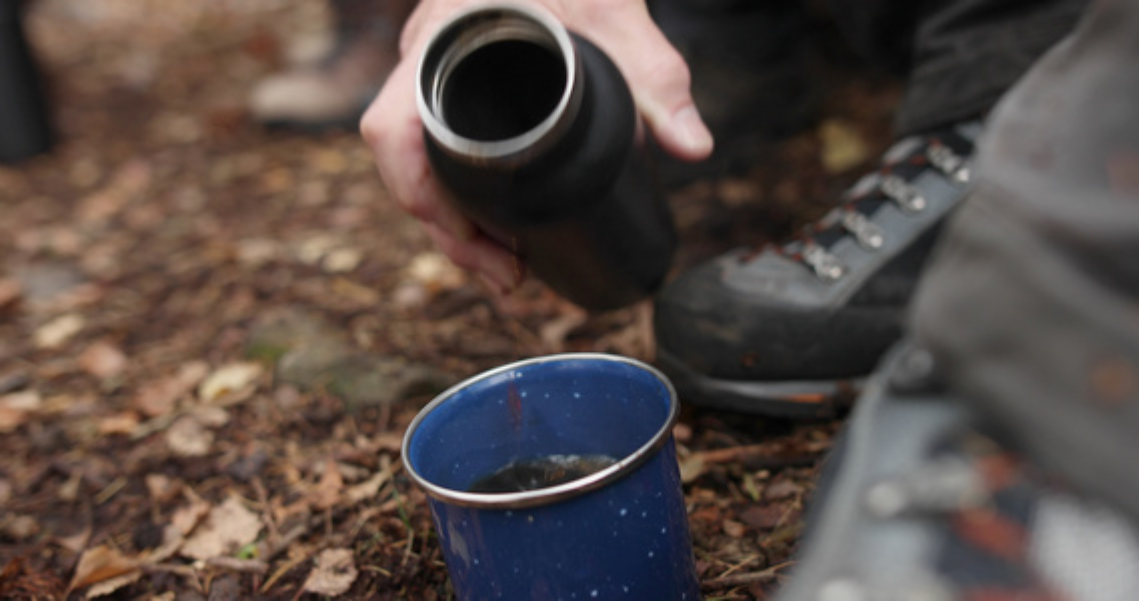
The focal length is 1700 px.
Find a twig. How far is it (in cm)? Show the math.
Position in the image: (757, 455)
Edge pixels: (693, 453), (817, 455)
Size in the image = sqrt((817 - 693)^2 + (455 - 453)^2) = 124 px
Real size: about 4.8 cm
Depth = focal length * real size / size in the image = 1700 * 4.8 / 124 = 65.8 cm
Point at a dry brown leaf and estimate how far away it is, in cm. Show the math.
Position in the image: (223, 531)
Edge pixels: (183, 553), (255, 513)
Size in the image = sqrt((255 - 183)^2 + (553 - 513)^2) = 82 px
Real size: about 3.2 cm
Depth = focal length * real size / size in the image = 1700 * 3.2 / 82 = 66.3 cm
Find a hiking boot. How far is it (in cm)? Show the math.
Position in the image: (815, 291)
Edge pixels: (687, 399), (979, 131)
Size in the image = sqrt((979 - 687)^2 + (399 - 131)^2) = 396 px
Real size: about 15.6 cm
Depth = focal length * real size / size in the image = 1700 * 15.6 / 396 = 67.0 cm
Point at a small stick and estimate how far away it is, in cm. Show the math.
Position in the image: (745, 577)
Edge pixels: (701, 585), (793, 563)
Size in the image = sqrt((793 - 701)^2 + (585 - 563)^2) = 95 px
Real size: about 3.3 cm
Depth = focal length * real size / size in the image = 1700 * 3.3 / 95 = 59.1 cm
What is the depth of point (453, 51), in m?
0.594
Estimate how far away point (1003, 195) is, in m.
0.434
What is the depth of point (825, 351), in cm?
66.5
